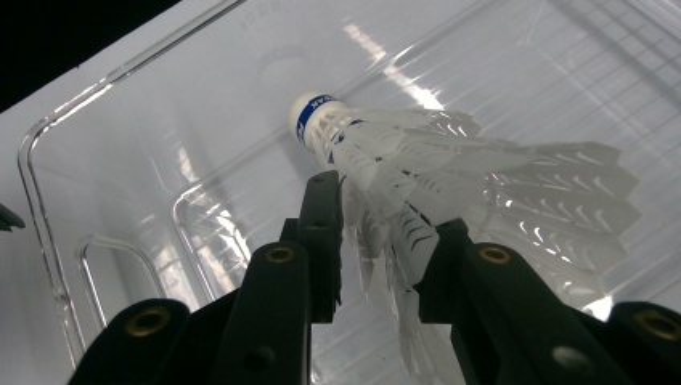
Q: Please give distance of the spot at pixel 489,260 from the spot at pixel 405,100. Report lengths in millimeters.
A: Approx. 120 mm
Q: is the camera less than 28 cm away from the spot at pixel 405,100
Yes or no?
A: Yes
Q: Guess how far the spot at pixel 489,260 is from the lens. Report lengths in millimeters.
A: Approx. 71 mm
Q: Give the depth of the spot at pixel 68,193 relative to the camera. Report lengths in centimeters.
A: Approx. 19.6 cm
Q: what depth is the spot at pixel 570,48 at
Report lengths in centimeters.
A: Approx. 16.7 cm
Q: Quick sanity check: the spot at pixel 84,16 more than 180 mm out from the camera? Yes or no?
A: Yes
